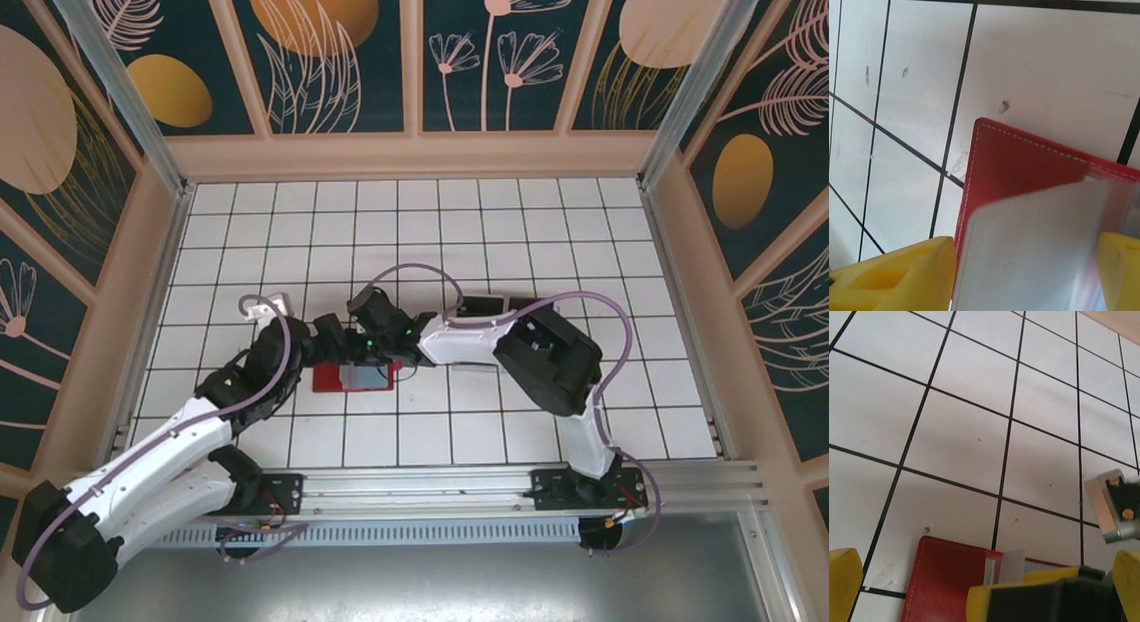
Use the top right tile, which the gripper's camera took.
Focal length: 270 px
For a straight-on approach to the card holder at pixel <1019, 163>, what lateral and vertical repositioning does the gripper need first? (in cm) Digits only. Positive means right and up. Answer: (-0.2, +1.1)
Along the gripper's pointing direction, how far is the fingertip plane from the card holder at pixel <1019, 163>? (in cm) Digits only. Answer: 4.0
